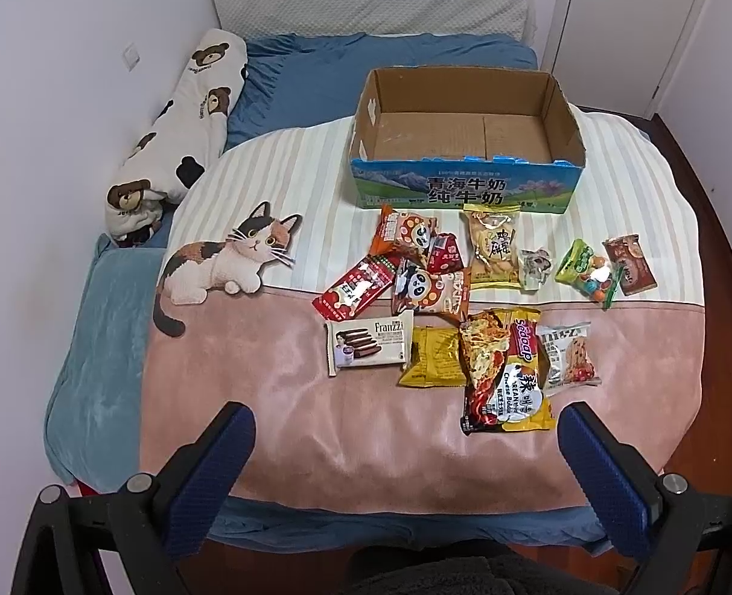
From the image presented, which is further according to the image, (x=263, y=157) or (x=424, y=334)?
(x=263, y=157)

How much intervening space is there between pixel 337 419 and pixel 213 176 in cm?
50.8

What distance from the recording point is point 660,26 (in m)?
1.14

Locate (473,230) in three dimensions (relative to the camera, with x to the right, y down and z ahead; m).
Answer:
(0.158, -0.099, 0.529)

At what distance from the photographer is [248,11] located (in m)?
1.36

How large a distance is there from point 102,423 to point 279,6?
1.82 m

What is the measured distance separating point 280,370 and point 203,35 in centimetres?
169.1

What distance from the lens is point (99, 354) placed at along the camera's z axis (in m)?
0.77

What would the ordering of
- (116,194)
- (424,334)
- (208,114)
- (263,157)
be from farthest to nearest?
(208,114) > (116,194) > (263,157) > (424,334)

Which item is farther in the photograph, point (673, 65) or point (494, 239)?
point (673, 65)

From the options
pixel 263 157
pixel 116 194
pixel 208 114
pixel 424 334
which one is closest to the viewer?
pixel 424 334

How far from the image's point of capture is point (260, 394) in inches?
19.12

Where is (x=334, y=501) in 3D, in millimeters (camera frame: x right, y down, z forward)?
(-49, 278, 455)

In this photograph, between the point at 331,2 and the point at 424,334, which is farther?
the point at 331,2

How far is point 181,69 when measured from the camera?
122.9 centimetres

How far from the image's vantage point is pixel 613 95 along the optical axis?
1.68m

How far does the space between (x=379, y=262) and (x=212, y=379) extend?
29.6 cm

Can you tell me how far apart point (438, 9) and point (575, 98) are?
3.437 feet

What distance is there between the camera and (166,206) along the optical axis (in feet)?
3.40

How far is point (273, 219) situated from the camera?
0.58m

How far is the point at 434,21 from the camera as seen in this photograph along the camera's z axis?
1402mm

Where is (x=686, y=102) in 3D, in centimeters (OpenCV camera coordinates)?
(186.9, -118.3, 135.8)

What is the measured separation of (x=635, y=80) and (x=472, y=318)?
2253mm
